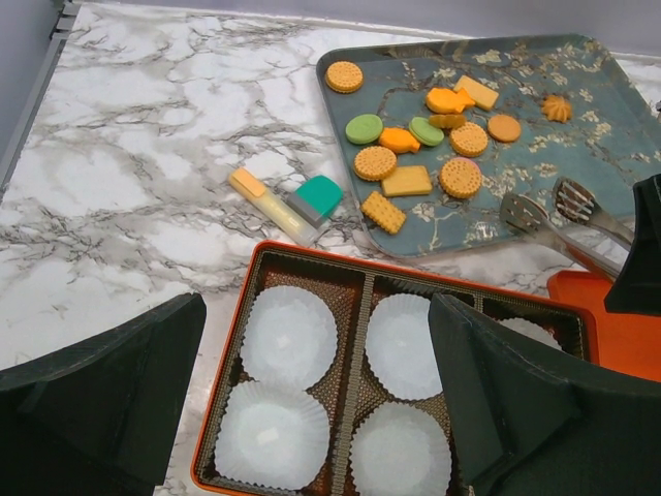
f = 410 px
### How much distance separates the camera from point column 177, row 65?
51.4 centimeters.

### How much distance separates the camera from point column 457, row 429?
11.8 centimeters.

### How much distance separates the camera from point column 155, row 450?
10.7 centimeters.

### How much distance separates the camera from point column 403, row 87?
53.4 centimeters.

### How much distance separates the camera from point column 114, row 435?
8.7 centimeters.

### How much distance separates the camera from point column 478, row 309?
37.1 centimeters.

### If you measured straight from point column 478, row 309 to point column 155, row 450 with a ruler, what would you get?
31.9 centimeters.

